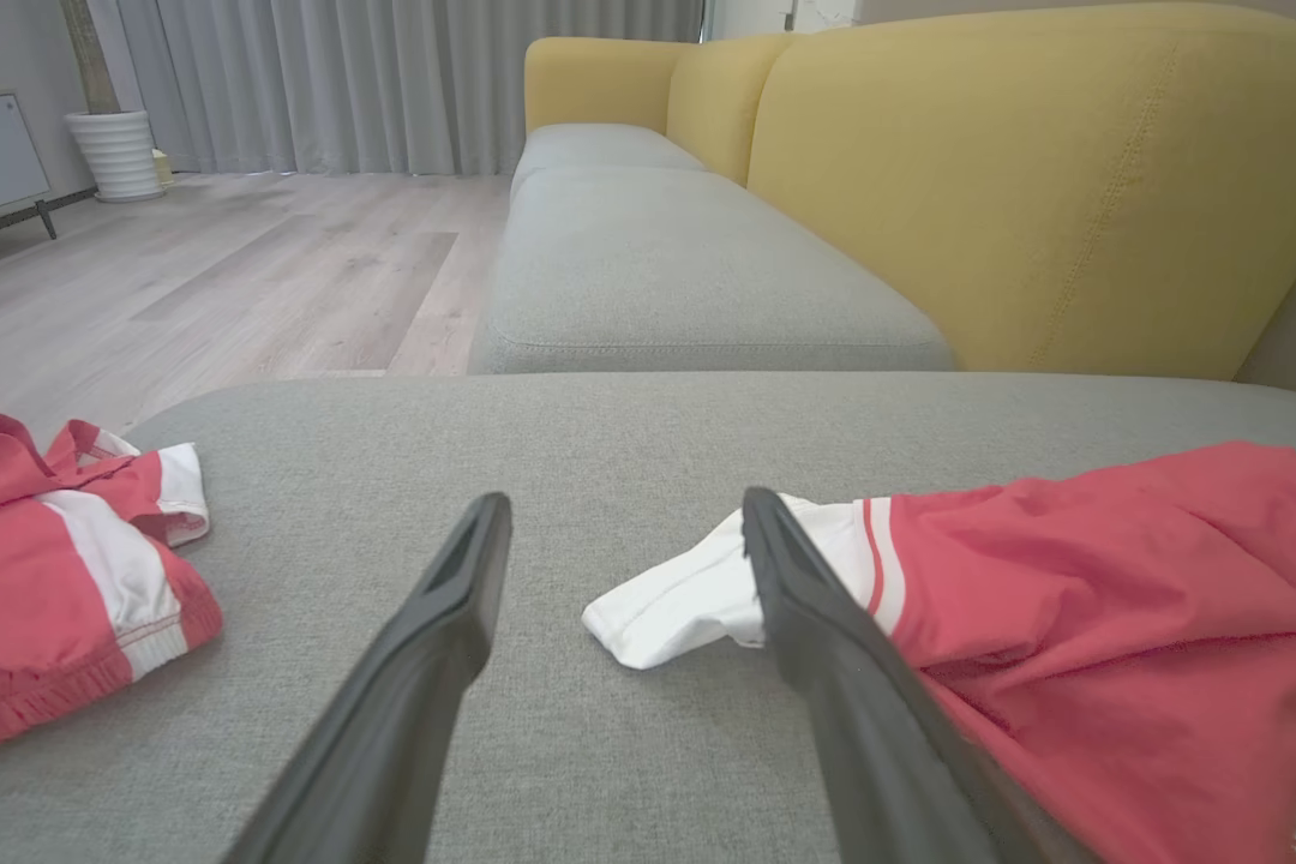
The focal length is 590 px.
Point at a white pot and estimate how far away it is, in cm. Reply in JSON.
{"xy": [113, 136], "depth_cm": 252.1}
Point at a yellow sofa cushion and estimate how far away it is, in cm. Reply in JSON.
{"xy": [1073, 166], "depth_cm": 56.8}
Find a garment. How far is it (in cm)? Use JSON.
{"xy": [28, 592], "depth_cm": 21.3}
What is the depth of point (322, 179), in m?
3.219
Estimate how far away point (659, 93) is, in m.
2.526
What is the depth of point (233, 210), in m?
2.540
